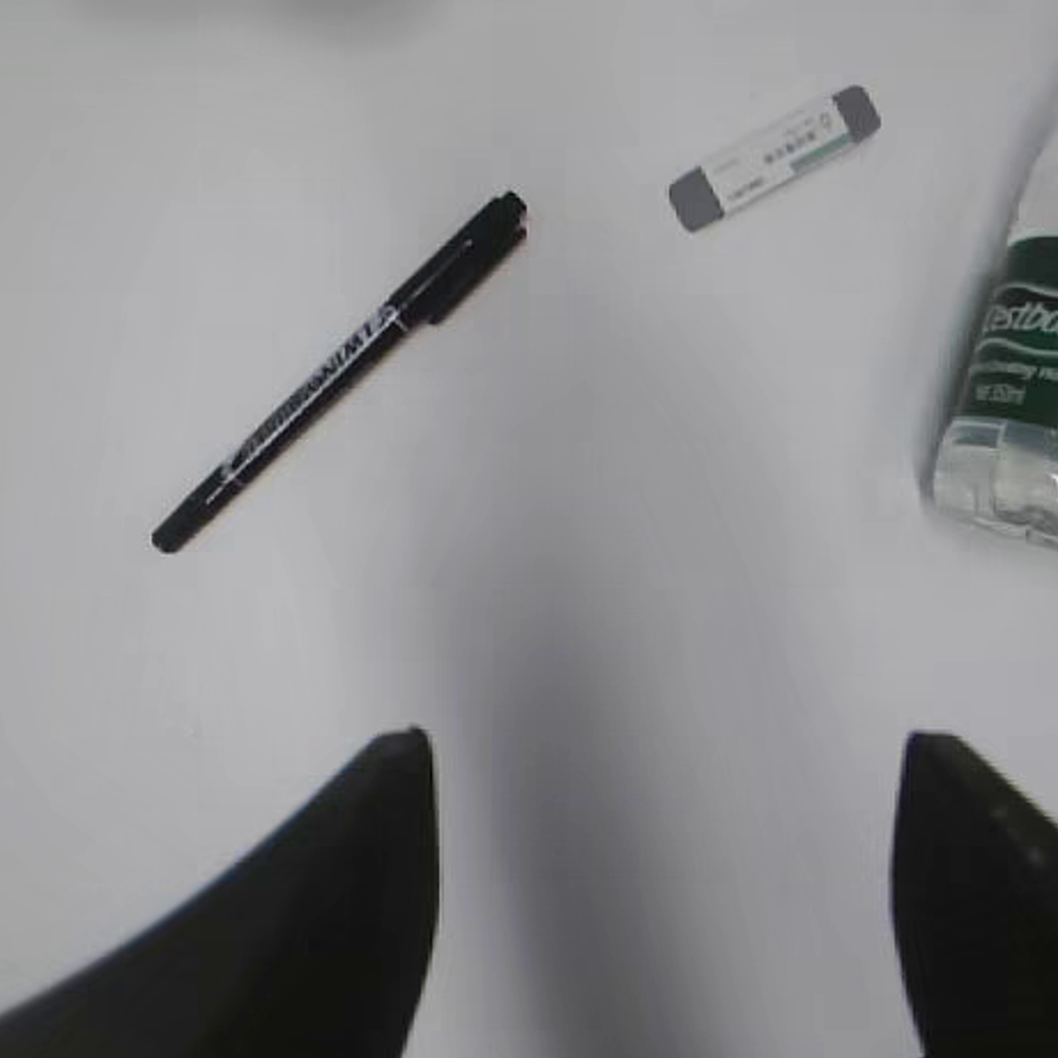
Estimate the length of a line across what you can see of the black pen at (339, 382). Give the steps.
True span ≈ 14.1 cm
Edge pixels: (164, 552), (523, 205)
Span in pixels = √((523 − 164)² + (552 − 205)²) = 499 px
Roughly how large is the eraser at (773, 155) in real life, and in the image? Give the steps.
True span ≈ 6.7 cm
Edge pixels: (675, 211), (870, 102)
Span in pixels = √((870 − 675)² + (211 − 102)²) = 223 px
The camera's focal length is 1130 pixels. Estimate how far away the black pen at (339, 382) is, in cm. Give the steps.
Distance from the camera = focal length × true span ÷ span in pixels = 1130 × 14.1 ÷ 499 = 31.9 cm
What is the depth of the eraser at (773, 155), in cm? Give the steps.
Distance from the camera = focal length × true span ÷ span in pixels = 1130 × 6.7 ÷ 223 = 34.0 cm
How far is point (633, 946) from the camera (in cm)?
34.8
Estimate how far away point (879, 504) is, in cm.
35.5
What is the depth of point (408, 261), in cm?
32.9
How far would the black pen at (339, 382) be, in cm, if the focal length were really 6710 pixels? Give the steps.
Distance from the camera = focal length × true span ÷ span in pixels = 6710 × 14.1 ÷ 499 = 189.6 cm
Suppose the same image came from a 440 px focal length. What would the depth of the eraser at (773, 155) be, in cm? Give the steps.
Distance from the camera = focal length × true span ÷ span in pixels = 440 × 6.7 ÷ 223 = 13.2 cm
